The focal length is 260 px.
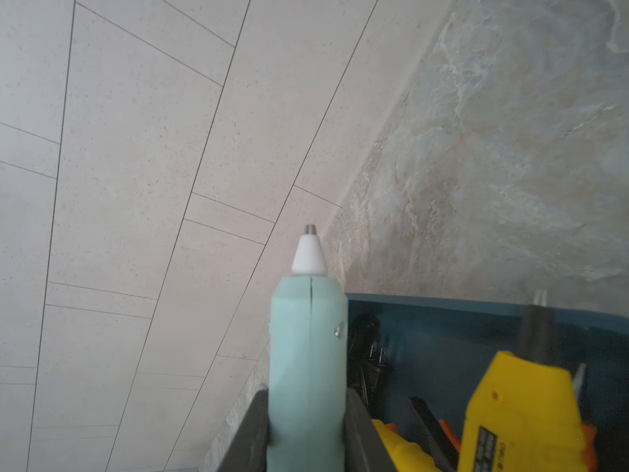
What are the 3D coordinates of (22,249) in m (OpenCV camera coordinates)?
(-0.345, 0.015, 0.297)

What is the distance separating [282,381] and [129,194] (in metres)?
0.331

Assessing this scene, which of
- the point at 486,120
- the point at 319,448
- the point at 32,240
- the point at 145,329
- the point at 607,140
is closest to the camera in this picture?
the point at 319,448

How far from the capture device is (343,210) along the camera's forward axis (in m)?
0.390

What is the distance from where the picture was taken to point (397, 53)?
33.3cm

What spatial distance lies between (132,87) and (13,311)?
12.55 inches

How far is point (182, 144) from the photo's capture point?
30.4 centimetres

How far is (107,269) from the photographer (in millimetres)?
345

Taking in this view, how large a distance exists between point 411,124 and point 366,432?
316 mm

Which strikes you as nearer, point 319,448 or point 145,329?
point 319,448

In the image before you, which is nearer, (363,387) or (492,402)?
(492,402)

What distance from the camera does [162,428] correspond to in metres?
0.532

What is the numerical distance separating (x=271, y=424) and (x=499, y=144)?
250mm

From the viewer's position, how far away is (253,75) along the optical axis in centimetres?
29.5

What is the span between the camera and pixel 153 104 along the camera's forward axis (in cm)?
27.7

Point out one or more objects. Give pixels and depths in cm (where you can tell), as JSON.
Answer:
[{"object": "yellow glue gun", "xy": [519, 408], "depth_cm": 9.3}, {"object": "mint-green hot melt glue gun", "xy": [308, 335], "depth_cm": 7.1}, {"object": "dark teal storage box", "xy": [448, 327]}]

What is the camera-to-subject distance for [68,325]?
1.191 feet

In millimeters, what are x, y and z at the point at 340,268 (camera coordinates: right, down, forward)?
(34, 43, 359)
